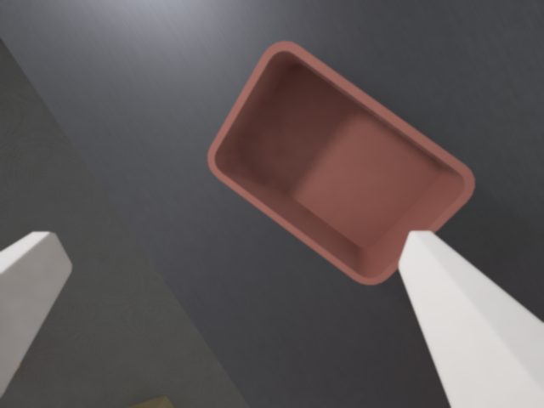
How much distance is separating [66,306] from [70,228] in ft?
1.695

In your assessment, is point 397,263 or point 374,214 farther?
point 374,214

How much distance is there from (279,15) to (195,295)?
0.250m

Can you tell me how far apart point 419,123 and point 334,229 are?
0.316 feet

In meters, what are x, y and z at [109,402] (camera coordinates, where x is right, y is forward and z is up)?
(-1.020, 1.881, -1.244)

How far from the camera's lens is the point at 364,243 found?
0.771 ft

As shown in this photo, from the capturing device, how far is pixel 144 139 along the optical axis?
0.856 ft

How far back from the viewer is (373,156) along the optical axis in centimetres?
21.6

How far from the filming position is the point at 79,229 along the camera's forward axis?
1.544 metres

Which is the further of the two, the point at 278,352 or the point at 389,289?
the point at 278,352

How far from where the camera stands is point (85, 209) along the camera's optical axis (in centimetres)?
149.8

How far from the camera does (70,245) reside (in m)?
1.591

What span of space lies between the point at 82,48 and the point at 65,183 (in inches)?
59.27

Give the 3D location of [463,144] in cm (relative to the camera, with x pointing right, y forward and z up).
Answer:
(12.9, 20.2, 4.0)

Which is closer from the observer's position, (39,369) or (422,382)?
(422,382)

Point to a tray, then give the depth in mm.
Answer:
(335, 164), 224 mm

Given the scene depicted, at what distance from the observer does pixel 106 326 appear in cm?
169.6

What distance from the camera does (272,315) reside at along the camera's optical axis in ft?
0.915
